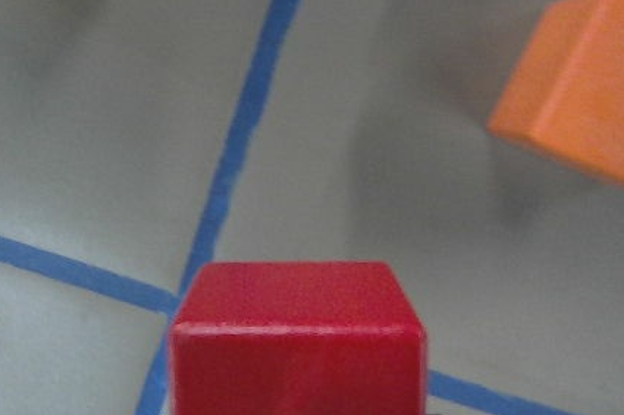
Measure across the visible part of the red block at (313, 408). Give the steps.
True size: about 4.9 cm
Opposite edges: (172, 408), (423, 408)
Size in pixels = 423 - 172 = 251 px
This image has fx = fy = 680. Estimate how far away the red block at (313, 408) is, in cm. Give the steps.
Depth = focal length * true size / size in pixels = 680 * 4.9 / 251 = 13.3 cm
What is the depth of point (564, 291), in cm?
25.0
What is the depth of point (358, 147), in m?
0.25
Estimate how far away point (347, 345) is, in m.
0.13
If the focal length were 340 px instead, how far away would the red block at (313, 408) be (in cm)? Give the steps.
Depth = focal length * true size / size in pixels = 340 * 4.9 / 251 = 6.6 cm
